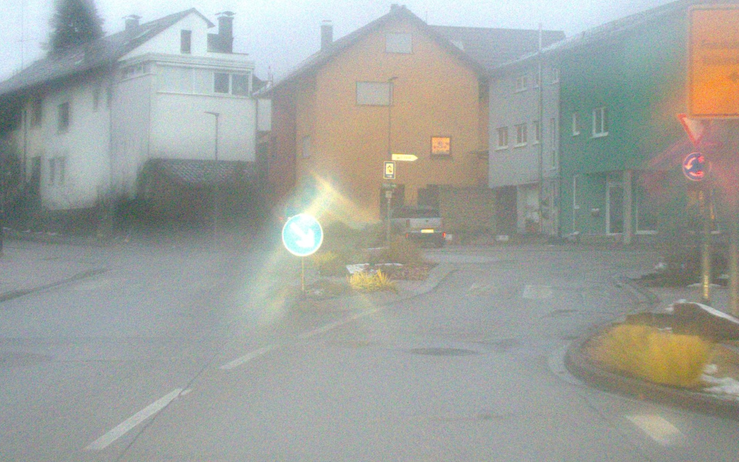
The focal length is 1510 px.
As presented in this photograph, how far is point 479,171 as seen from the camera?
255 feet

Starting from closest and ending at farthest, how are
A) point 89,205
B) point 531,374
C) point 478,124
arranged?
point 531,374
point 89,205
point 478,124

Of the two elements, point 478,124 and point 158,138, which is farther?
point 478,124

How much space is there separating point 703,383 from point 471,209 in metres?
51.1

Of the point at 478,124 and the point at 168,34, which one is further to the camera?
the point at 478,124

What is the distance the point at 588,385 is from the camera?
43.9 feet

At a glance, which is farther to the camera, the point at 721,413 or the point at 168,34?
the point at 168,34

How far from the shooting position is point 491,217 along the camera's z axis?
63.5m

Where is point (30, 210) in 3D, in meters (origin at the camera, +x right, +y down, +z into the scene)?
(-16.13, -0.95, 71.76)

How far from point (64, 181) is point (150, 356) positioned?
2226 inches

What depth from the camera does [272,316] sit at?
21.9 metres

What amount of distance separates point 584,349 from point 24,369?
19.2 feet

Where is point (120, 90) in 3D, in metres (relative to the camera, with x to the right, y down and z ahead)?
(-10.73, -6.01, 64.86)

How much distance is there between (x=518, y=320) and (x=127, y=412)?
35.0 feet

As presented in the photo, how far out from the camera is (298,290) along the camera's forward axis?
71.7 feet

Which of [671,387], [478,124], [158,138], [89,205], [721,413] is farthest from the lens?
[478,124]

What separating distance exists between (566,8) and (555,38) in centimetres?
36

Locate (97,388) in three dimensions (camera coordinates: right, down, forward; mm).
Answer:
(-2253, 1295, 12533)

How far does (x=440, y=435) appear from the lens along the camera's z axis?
34.0 ft

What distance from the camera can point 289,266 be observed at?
2182cm

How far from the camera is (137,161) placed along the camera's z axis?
205 ft

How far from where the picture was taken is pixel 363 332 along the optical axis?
71.7 ft

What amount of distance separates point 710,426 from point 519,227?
53.3 metres
